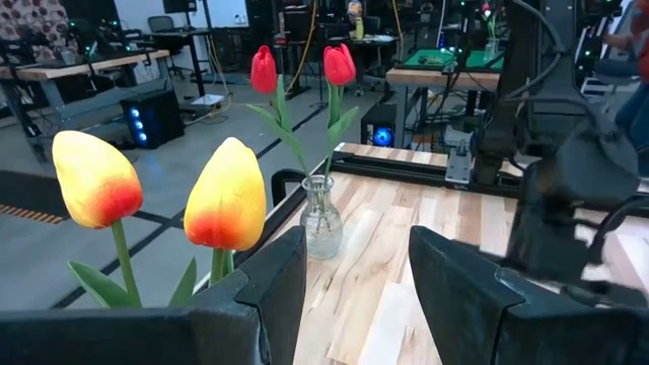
If this photo were printed on thin paper and viewed from the back against a light, which side would the flower at (95, 171) be on, left or right? Answer: right
If the broad green leaf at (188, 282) were shoved to the right across the picture, would it head toward the middle or the edge? Answer: the middle
Which half of a mirrored copy of this photo contains the broad green leaf, right or left? Answer: right
Is the pixel column number of the flower at (95, 171) higher than that of the image's centre column? Answer: no
